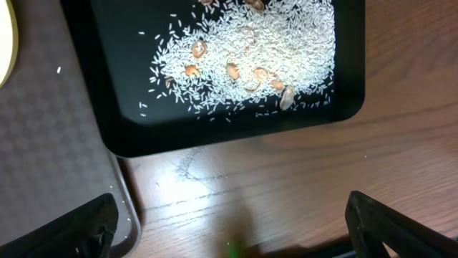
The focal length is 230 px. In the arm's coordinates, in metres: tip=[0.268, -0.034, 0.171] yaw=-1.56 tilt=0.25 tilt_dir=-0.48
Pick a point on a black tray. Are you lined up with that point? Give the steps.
Black tray: at (115, 51)
Where the gripper would land: (209, 126)
Offset right in the image: about -0.097 m
Offset up in the image: about 0.082 m
Image right, in the arm's axes = (cos(yaw), sin(yaw)) = (cos(-1.56), sin(-1.56)) = (0.011, -1.000)
Image up, in the arm's axes = (-sin(yaw), cos(yaw)) = (1.000, 0.011)
Move = offset right * image right + offset up * image up = -0.097 * (0.011, -1.000) + 0.082 * (1.000, 0.011) = (0.081, 0.098) m
Target = tip + move = (0.268, -0.034) + (0.081, 0.098) = (0.349, 0.064) m
Length of the move = sqrt(0.081^2 + 0.098^2) = 0.127 m
Lined up (within 0.02 m)? 0.127 >= 0.02, so no
